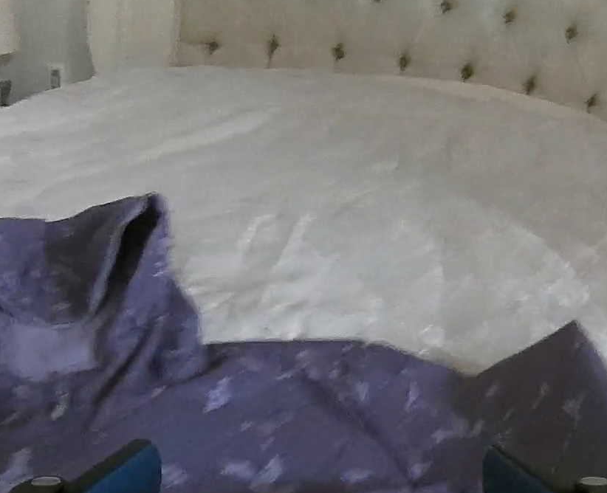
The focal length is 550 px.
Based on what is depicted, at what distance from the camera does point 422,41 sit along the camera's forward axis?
117.4 centimetres

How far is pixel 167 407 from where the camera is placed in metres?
0.28

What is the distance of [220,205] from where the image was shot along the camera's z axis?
0.57 metres

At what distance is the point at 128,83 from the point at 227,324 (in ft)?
2.83

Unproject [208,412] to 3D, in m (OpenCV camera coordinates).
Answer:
(-0.051, 0.088, 0.282)

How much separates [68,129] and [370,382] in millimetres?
695

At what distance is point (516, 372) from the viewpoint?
31.0 centimetres

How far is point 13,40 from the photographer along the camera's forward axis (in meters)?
1.38

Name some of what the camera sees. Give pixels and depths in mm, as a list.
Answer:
- white bedspread (403,185): 663 mm

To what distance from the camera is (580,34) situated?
107.0 centimetres

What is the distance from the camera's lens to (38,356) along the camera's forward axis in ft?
0.99

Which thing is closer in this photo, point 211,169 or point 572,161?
point 211,169

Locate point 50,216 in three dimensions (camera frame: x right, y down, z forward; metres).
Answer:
(-0.253, -0.036, 0.512)

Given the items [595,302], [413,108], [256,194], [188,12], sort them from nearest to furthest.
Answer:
[595,302], [256,194], [413,108], [188,12]

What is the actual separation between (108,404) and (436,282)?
29.3cm

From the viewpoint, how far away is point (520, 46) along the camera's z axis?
111.7 centimetres

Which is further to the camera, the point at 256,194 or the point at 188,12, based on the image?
the point at 188,12

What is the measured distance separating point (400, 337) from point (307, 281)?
0.10 metres
